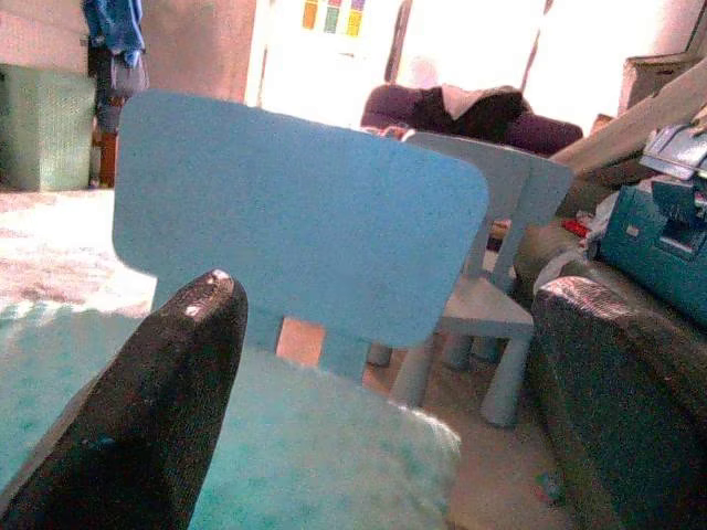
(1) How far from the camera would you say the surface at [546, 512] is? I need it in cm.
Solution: I'd say 90.6 centimetres.
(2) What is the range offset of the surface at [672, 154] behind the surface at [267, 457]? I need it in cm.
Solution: Something like 70.6 centimetres.
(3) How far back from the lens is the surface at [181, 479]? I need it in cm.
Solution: Roughly 7.1 centimetres.
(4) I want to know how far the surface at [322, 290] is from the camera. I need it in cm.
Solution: Depth: 44.7 centimetres.
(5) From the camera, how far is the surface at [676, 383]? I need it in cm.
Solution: The camera is 6.6 centimetres from the surface at [676, 383].
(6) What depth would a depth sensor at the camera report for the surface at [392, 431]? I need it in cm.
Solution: Somewhere near 31.6 centimetres.
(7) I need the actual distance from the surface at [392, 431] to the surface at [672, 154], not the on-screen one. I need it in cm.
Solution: Somewhere around 97.6 centimetres.
